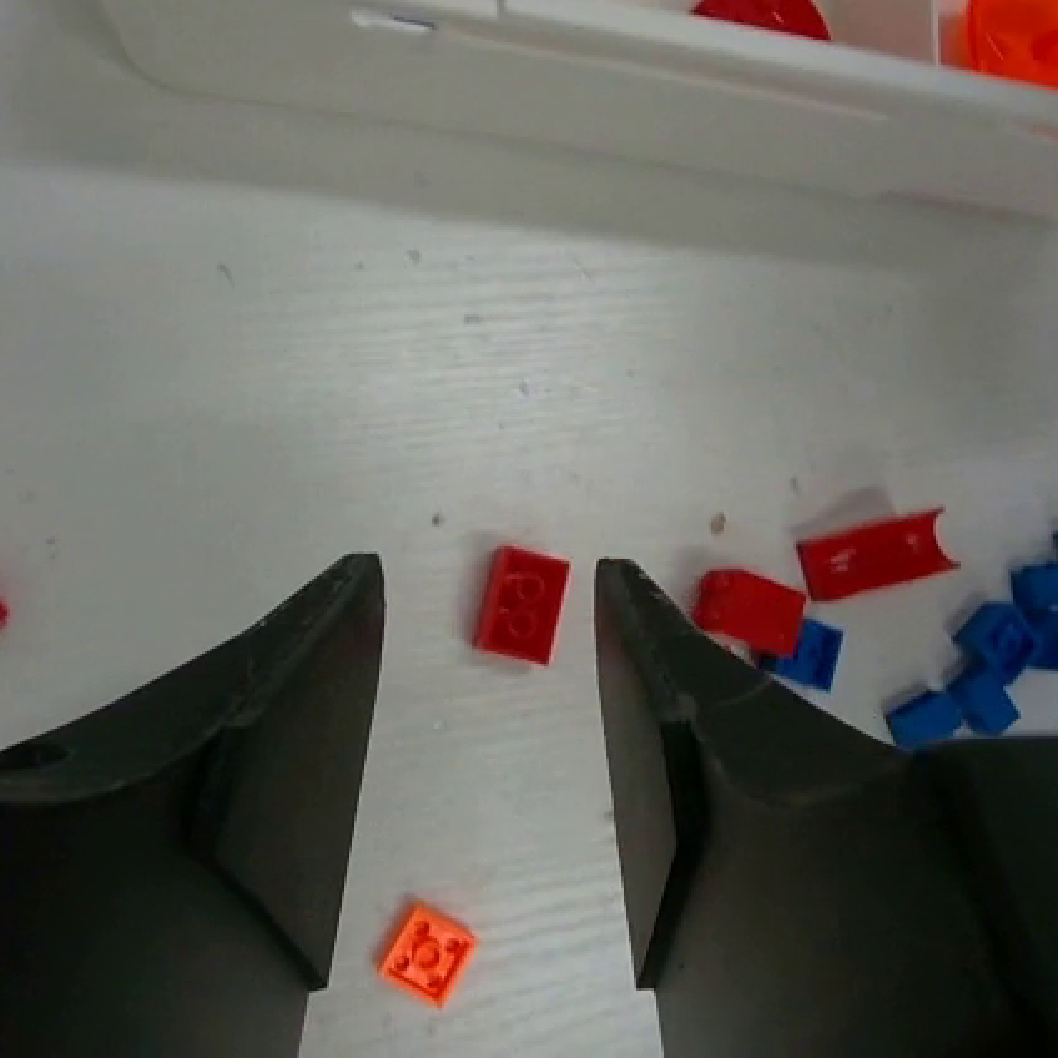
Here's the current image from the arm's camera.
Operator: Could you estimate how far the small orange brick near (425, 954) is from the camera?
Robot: 208 millimetres.
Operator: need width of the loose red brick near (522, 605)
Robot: 18 millimetres.
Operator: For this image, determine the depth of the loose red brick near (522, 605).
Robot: 218 millimetres.
